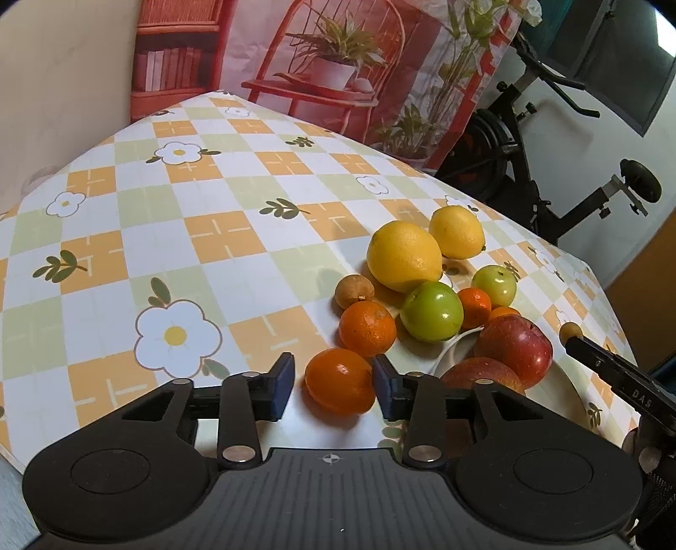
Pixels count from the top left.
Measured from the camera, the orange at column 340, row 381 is 15.0 cm away.
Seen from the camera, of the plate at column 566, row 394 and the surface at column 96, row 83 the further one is the surface at column 96, row 83.
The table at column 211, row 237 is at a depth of 24.2 cm.
